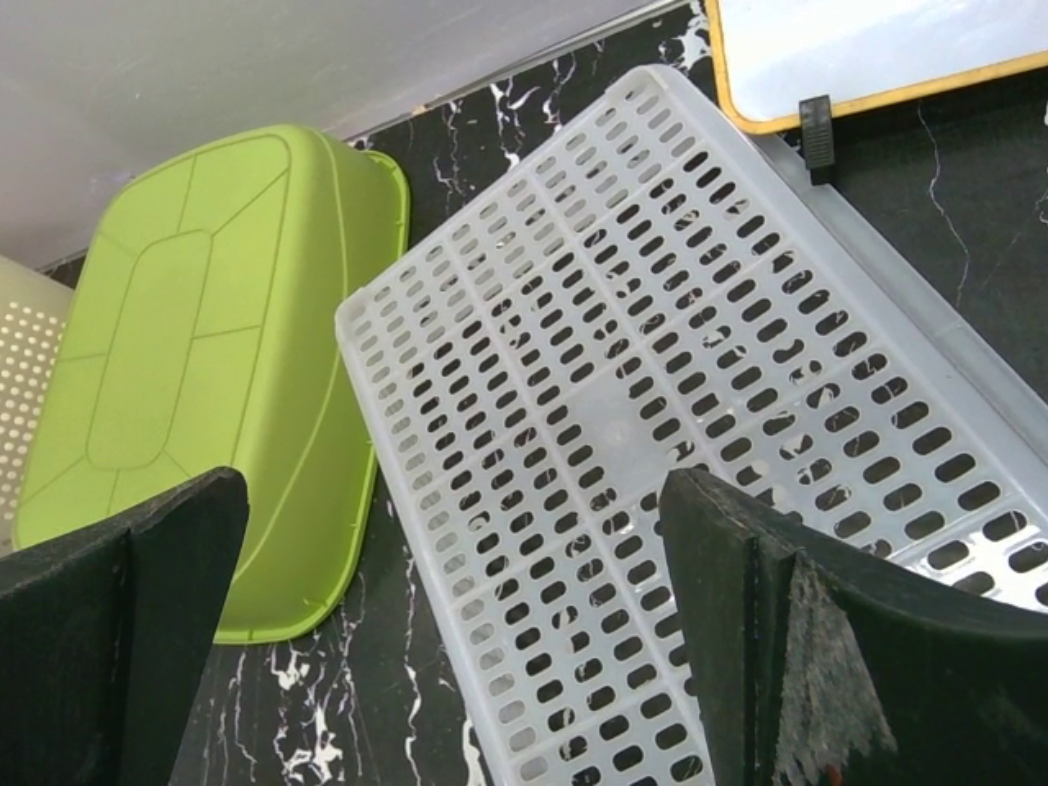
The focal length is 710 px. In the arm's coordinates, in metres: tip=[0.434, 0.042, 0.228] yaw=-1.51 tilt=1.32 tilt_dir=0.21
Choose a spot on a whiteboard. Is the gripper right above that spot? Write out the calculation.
Whiteboard: at (878, 53)
Where the gripper would land: (631, 562)
Gap right in the picture ≈ 0.119 m
Gap up in the picture ≈ 0.219 m
Picture right, in the arm's axes = (cos(yaw), sin(yaw)) = (cos(-1.51), sin(-1.51)) = (0.061, -0.998)
Picture up, in the arm's axes = (-sin(yaw), cos(yaw)) = (0.998, 0.061)
Move = gap right * picture right + gap up * picture up = 0.119 * (0.061, -0.998) + 0.219 * (0.998, 0.061) = (0.226, -0.105) m
New position = tip + move = (0.434, 0.042) + (0.226, -0.105) = (0.660, -0.063) m
Distance to move = sqrt(0.226^2 + (-0.105)^2) = 0.249 m
Lined up (within 0.02 m)? 0.249 >= 0.02, so no
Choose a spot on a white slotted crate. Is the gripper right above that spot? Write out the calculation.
White slotted crate: at (636, 326)
Where the gripper would land: (631, 562)
Gap right in the picture ≈ 0.011 m
Gap up in the picture ≈ 0.085 m
Picture right, in the arm's axes = (cos(yaw), sin(yaw)) = (cos(-1.51), sin(-1.51)) = (0.061, -0.998)
Picture up, in the arm's axes = (-sin(yaw), cos(yaw)) = (0.998, 0.061)
Move = gap right * picture right + gap up * picture up = 0.011 * (0.061, -0.998) + 0.085 * (0.998, 0.061) = (0.086, -0.006) m
New position = tip + move = (0.434, 0.042) + (0.086, -0.006) = (0.520, 0.036) m
Distance to move = sqrt(0.086^2 + (-0.006)^2) = 0.086 m
Lined up (within 0.02 m)? 0.086 >= 0.02, so no
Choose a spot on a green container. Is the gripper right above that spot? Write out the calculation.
Green container: at (197, 385)
Where the gripper would land: (631, 562)
Gap right in the picture ≈ -0.262 m
Gap up in the picture ≈ 0.134 m
Picture right, in the arm's axes = (cos(yaw), sin(yaw)) = (cos(-1.51), sin(-1.51)) = (0.061, -0.998)
Picture up, in the arm's axes = (-sin(yaw), cos(yaw)) = (0.998, 0.061)
Move = gap right * picture right + gap up * picture up = -0.262 * (0.061, -0.998) + 0.134 * (0.998, 0.061) = (0.118, 0.270) m
New position = tip + move = (0.434, 0.042) + (0.118, 0.270) = (0.552, 0.312) m
Distance to move = sqrt(0.118^2 + 0.270^2) = 0.295 m
Lined up (within 0.02 m)? 0.295 >= 0.02, so no
